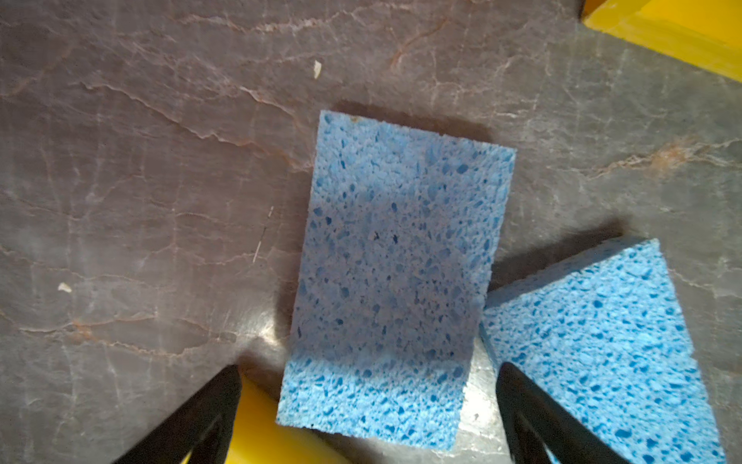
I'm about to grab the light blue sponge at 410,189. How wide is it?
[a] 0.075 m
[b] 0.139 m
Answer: a
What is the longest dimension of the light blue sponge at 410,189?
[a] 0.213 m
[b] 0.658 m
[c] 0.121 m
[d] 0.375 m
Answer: c
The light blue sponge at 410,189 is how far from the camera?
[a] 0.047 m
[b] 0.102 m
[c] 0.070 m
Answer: b
